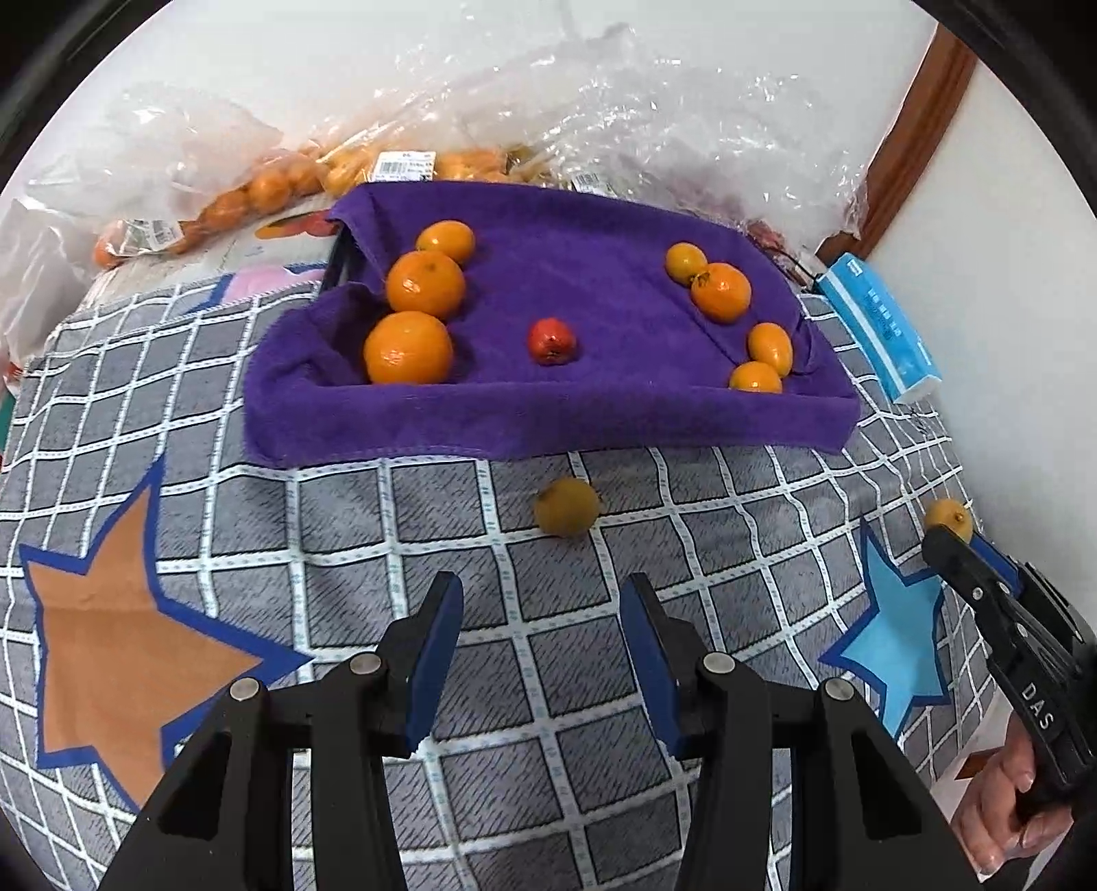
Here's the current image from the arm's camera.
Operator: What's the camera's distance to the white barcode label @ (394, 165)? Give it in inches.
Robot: That's 10.2 inches.
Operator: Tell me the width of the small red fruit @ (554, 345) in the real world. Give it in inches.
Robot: Just about 1.0 inches.
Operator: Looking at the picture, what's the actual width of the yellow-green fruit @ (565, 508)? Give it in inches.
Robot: Around 1.0 inches across.
